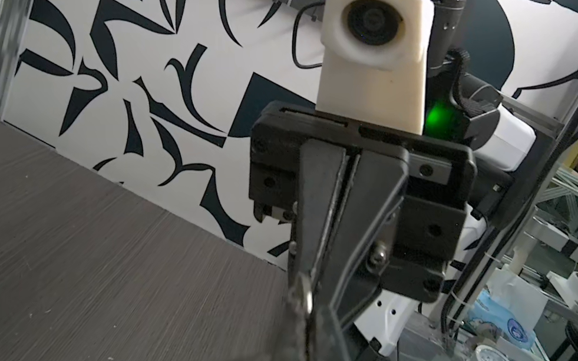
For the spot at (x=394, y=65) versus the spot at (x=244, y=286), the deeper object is the spot at (x=244, y=286).
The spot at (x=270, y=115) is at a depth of 18.4 centimeters.
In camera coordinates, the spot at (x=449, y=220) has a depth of 18.4 centimeters.
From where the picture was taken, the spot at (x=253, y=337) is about 64.0 centimeters away.
